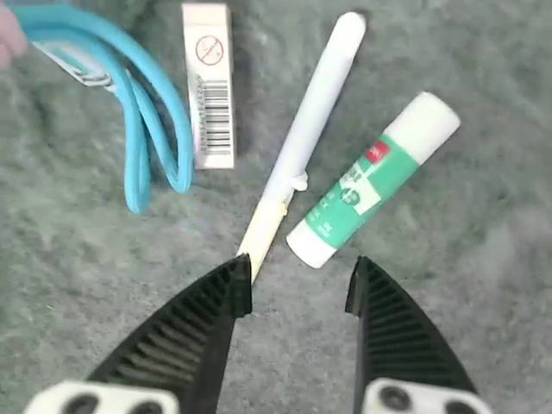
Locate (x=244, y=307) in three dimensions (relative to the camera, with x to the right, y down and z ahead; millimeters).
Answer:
(-13, 31, 121)

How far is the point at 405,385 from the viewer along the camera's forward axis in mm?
76

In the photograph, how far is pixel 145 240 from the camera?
0.176 m

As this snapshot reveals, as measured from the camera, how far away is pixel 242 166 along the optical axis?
166mm

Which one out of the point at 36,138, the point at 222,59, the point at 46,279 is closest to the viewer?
the point at 222,59

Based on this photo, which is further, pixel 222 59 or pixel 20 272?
pixel 20 272

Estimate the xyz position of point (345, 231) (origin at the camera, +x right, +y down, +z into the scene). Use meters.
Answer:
(0.024, 0.010, 0.156)

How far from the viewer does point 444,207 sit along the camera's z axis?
0.170 metres

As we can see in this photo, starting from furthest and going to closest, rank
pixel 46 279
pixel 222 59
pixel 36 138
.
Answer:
pixel 46 279 → pixel 36 138 → pixel 222 59

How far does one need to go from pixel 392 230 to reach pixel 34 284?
169 mm

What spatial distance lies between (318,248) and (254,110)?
0.062m

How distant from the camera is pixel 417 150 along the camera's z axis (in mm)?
146

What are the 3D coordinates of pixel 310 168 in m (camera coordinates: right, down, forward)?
(0.011, -0.017, 0.166)

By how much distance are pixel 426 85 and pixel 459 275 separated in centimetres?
8.6

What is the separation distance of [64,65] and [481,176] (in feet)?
0.570

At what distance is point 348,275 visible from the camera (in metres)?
0.180

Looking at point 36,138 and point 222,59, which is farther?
point 36,138

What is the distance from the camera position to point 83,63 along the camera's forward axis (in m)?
0.141

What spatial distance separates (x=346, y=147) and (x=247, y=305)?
0.079 meters

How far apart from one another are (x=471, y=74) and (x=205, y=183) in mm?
116

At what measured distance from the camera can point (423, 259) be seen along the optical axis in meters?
0.177

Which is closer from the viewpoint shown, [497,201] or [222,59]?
[222,59]

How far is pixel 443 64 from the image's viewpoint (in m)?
0.153
